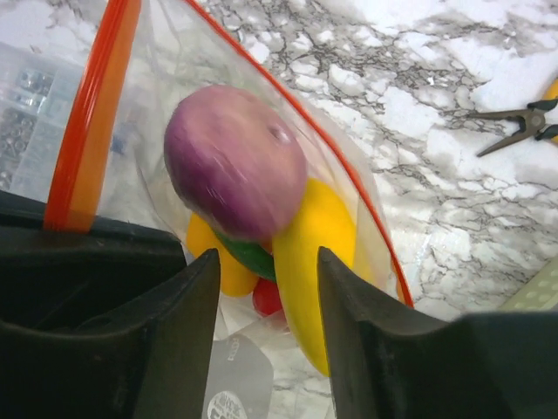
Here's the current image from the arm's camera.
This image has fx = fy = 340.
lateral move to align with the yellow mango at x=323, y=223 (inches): right: 1.1
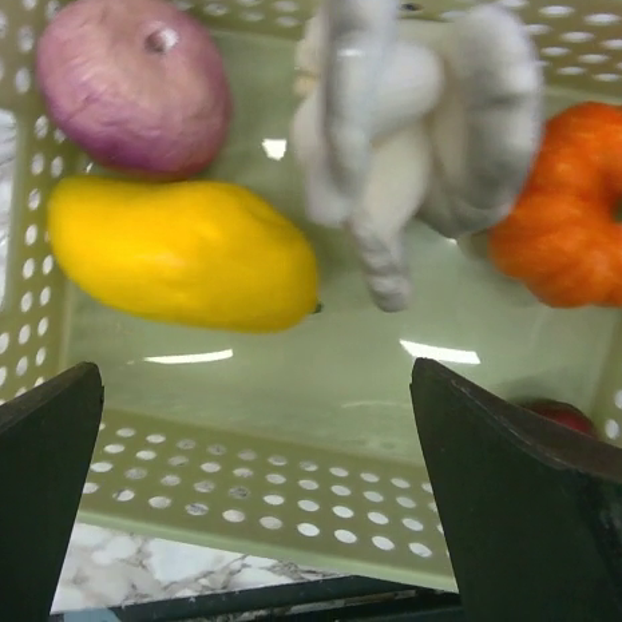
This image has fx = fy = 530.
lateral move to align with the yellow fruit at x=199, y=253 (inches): left: 0.9
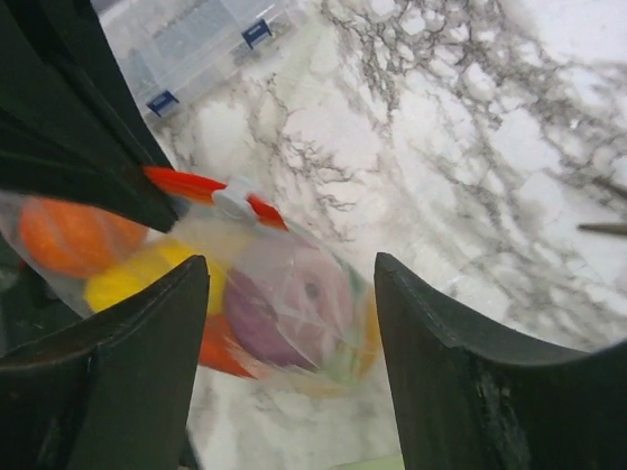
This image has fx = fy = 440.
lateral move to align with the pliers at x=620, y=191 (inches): right: 9.4
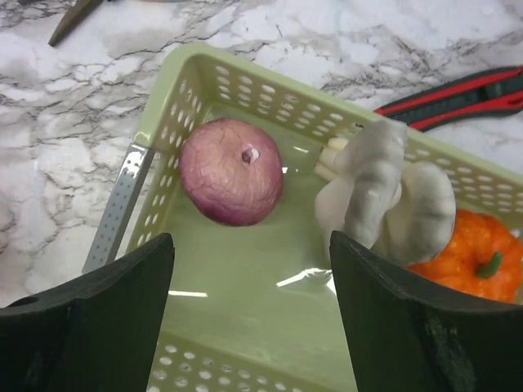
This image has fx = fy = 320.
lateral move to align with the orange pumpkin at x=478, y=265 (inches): right: 6.1
